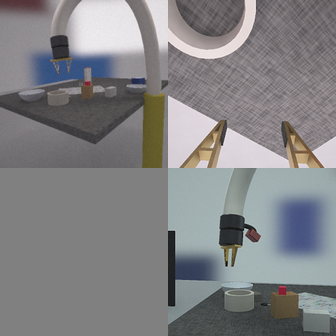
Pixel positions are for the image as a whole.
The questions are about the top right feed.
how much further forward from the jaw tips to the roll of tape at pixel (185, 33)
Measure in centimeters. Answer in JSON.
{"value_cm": 10.2}
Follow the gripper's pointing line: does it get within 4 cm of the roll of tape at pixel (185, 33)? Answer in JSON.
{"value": false}
